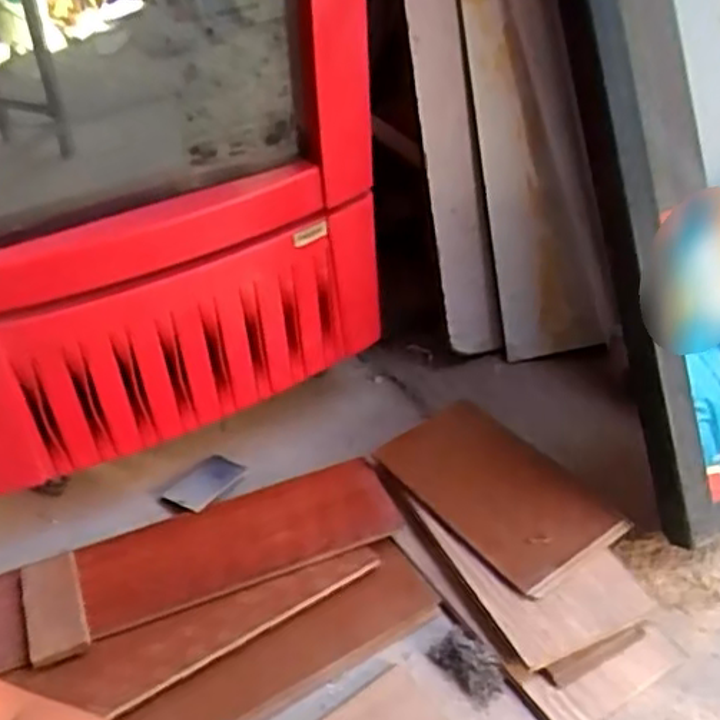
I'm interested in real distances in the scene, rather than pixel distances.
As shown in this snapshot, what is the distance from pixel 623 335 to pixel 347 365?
41.5cm

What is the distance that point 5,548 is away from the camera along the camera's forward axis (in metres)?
1.033

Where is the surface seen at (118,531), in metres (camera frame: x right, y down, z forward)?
(-0.310, 0.220, 1.051)

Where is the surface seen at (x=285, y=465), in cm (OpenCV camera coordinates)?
(-10.3, 14.7, 114.3)

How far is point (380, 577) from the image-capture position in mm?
966

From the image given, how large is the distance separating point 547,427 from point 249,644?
508 mm

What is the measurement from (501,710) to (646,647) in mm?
173

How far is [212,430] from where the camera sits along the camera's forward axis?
1187 millimetres

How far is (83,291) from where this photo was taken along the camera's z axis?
0.894 meters

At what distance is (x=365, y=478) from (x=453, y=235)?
1.275ft

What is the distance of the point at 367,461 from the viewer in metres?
1.113

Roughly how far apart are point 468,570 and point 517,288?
0.454 metres

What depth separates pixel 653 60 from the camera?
0.966 meters

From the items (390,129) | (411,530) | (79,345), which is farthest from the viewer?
(390,129)

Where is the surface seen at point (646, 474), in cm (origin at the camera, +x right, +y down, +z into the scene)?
(36.7, 14.7, 106.9)

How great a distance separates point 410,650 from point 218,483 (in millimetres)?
350

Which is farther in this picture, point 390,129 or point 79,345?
point 390,129

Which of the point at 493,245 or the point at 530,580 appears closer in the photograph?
the point at 530,580

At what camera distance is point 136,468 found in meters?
1.125

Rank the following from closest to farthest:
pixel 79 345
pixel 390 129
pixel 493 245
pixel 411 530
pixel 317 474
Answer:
pixel 79 345
pixel 411 530
pixel 317 474
pixel 493 245
pixel 390 129

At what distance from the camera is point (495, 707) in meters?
0.861

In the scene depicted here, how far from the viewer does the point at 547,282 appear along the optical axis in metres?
1.216

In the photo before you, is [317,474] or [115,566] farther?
[317,474]
